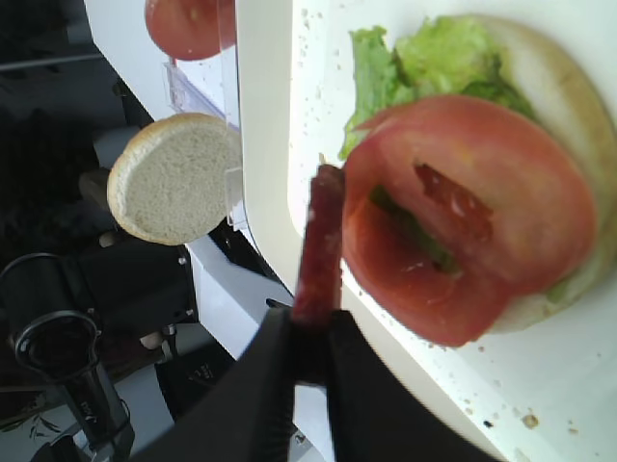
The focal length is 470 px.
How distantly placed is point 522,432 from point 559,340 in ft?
0.16

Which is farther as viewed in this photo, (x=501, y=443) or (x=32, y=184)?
(x=32, y=184)

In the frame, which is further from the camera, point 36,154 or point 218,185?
point 36,154

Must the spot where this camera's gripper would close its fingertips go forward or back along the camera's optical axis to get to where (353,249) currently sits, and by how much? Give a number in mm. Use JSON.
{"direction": "forward", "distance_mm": 47}

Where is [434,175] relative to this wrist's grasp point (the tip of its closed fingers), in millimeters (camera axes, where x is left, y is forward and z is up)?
(-32, 2, 44)

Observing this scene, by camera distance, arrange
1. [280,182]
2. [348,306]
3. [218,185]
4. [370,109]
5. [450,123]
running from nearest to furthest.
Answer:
[450,123], [370,109], [348,306], [280,182], [218,185]

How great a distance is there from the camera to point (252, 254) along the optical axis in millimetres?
446

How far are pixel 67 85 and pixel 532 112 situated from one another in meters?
3.65

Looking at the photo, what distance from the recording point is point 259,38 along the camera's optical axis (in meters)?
0.21

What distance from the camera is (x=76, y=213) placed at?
3.58 m

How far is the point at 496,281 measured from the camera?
12.3 centimetres

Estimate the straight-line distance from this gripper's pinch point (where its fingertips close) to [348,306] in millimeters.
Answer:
121

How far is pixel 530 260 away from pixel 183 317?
0.42m

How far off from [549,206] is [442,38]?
51mm

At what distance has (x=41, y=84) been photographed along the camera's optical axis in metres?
3.12

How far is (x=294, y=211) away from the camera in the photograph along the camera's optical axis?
273 millimetres

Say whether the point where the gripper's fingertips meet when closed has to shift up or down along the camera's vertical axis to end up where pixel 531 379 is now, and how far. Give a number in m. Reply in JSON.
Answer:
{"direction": "down", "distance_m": 0.021}

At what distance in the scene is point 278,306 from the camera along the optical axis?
455 mm

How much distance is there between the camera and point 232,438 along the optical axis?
0.07 meters

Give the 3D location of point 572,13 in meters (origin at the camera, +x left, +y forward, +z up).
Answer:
(-0.061, 0.111, 0.047)

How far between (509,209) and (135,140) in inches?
7.87

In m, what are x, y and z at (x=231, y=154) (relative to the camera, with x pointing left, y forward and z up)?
(0.048, 0.285, 0.038)

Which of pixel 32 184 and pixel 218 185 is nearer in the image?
pixel 218 185

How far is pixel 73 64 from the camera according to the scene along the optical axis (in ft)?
10.48

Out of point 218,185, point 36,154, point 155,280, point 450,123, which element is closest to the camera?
point 450,123

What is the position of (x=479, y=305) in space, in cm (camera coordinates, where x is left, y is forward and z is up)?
(-4.8, 13.4, -2.5)

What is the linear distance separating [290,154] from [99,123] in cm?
360.1
